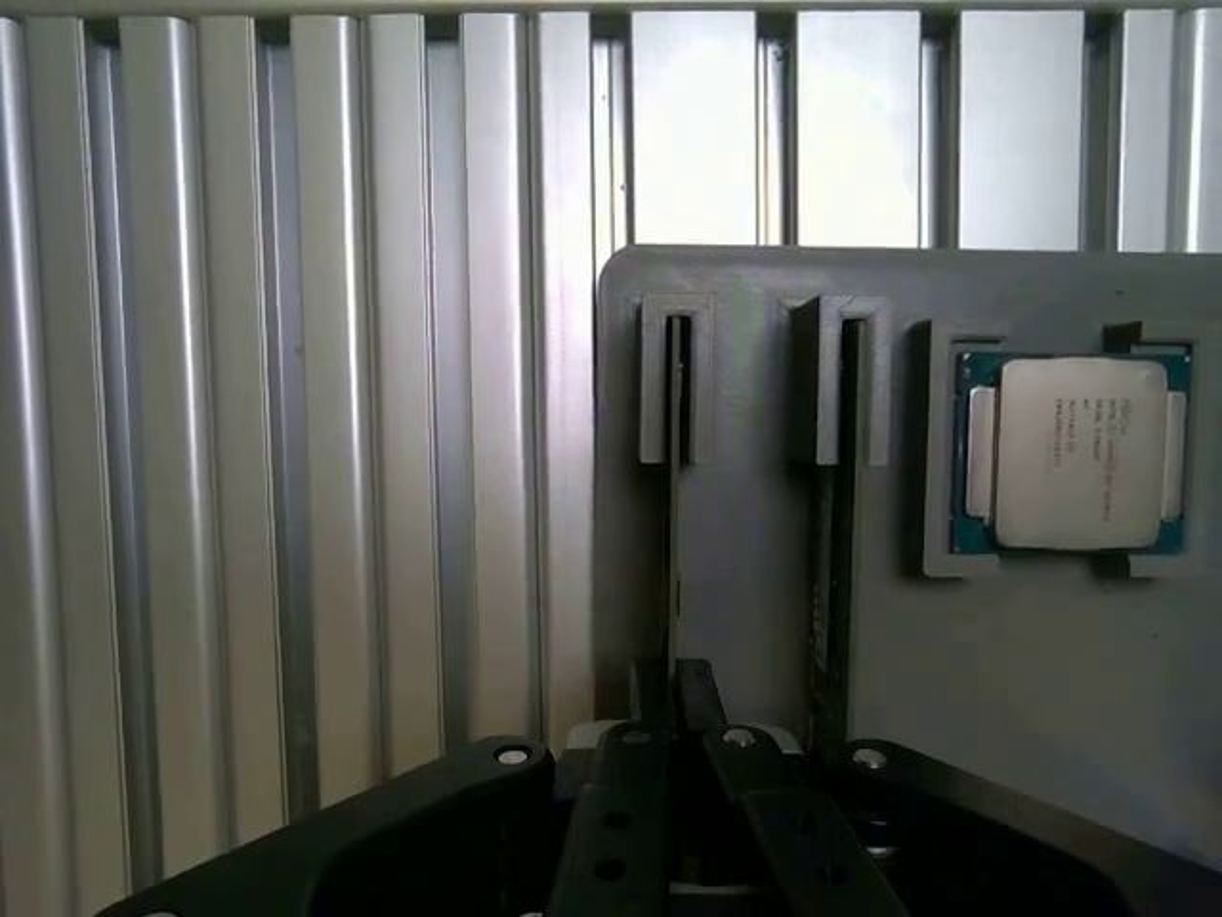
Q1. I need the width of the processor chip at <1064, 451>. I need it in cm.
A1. 3.9 centimetres

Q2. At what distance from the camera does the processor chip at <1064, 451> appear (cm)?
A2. 16.5 centimetres

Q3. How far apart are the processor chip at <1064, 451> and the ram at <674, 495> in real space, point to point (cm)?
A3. 8.7 centimetres

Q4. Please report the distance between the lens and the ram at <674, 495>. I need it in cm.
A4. 16.3 centimetres

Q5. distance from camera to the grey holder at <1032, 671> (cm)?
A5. 18.2 centimetres

